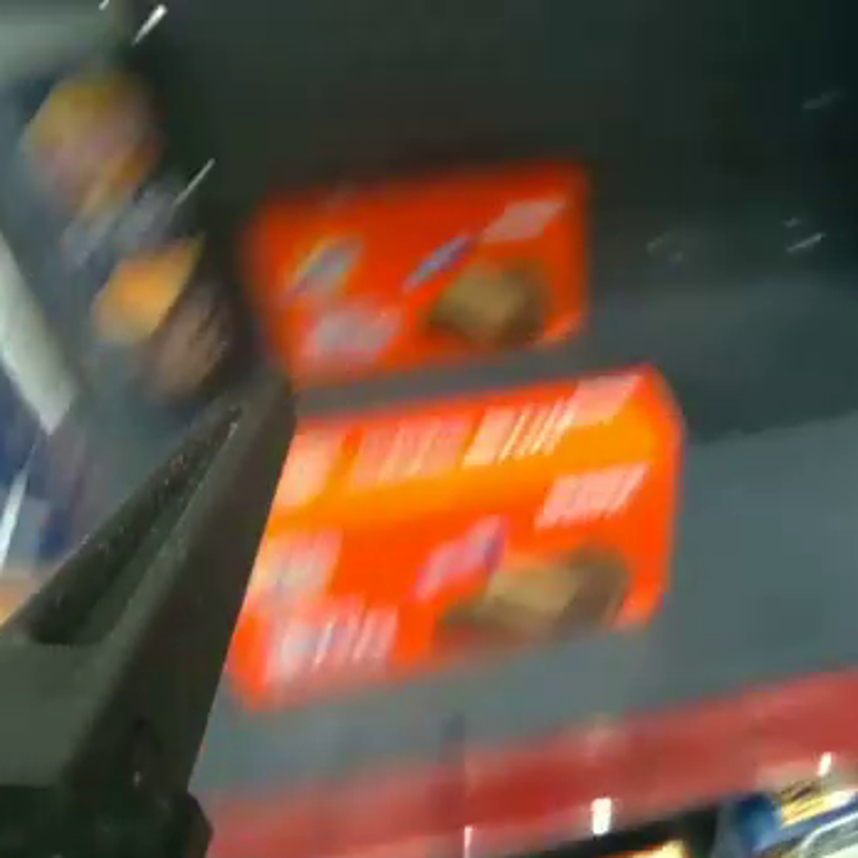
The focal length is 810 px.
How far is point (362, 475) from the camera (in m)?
0.27
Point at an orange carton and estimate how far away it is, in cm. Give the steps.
Location: (409, 273)
Endpoints: (250, 297), (581, 249)
Span in pixels = sqrt((581 - 250)**2 + (297 - 249)**2) = 334 px
Real span ~ 18.5 cm
Depth = focal length * real span / span in pixels = 810 * 18.5 / 334 = 44.9 cm
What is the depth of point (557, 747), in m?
0.31
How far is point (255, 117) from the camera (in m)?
0.41
